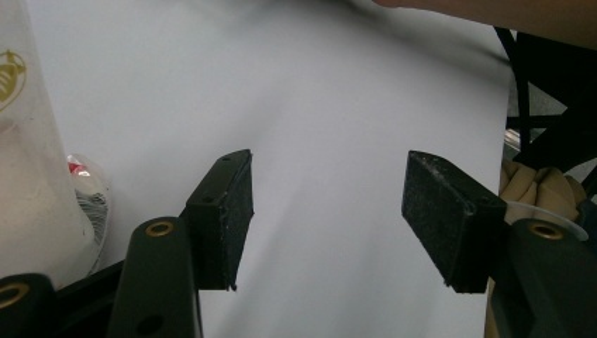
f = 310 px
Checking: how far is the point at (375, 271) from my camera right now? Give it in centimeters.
about 19.9cm
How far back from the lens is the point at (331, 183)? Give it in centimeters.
about 21.7cm
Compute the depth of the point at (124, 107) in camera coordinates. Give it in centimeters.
about 20.0cm
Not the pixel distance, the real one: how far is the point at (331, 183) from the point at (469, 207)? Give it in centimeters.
about 14.5cm
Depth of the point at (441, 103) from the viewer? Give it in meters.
about 0.280m
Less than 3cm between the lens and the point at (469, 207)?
nope
